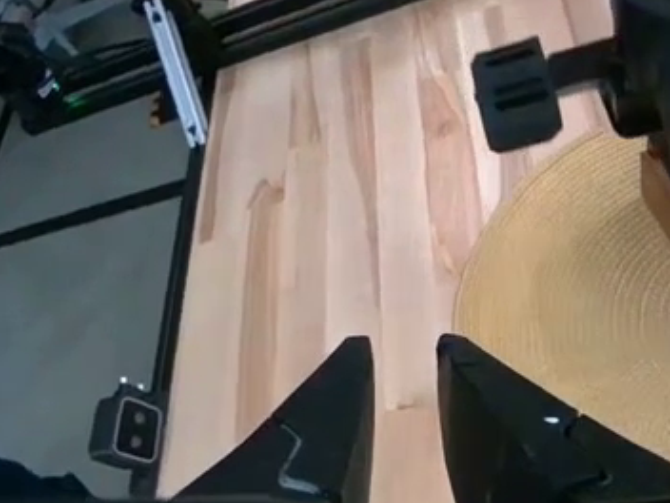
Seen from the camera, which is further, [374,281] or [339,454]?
[374,281]

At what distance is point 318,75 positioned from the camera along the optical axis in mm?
643

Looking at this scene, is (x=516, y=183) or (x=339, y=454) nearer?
(x=339, y=454)

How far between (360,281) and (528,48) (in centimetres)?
25.4

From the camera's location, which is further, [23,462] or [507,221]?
[23,462]

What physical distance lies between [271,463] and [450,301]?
0.402 meters

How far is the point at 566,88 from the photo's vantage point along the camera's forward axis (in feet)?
0.896

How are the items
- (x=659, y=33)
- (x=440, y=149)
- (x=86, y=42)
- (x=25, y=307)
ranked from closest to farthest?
(x=659, y=33) < (x=440, y=149) < (x=25, y=307) < (x=86, y=42)

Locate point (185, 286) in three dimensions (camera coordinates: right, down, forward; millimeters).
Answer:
(-136, 32, 572)

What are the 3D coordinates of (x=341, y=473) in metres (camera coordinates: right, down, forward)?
(0.001, 0.022, 0.062)

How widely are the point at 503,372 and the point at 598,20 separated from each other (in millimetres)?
531

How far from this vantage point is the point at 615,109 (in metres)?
0.267

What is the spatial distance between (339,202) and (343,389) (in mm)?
467

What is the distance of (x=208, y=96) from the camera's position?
704 millimetres

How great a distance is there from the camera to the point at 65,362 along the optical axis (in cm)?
180.1

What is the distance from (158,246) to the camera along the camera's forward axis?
188.4 centimetres

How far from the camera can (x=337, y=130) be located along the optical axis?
1.943 ft

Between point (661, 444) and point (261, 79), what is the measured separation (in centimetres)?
52.0

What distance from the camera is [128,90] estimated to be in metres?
0.762

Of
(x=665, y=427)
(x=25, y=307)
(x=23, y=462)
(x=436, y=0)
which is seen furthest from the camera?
(x=25, y=307)

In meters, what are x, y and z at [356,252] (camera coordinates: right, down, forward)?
(0.019, 0.001, 0.511)

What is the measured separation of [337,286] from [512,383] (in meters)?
0.420

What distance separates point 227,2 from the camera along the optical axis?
758 mm
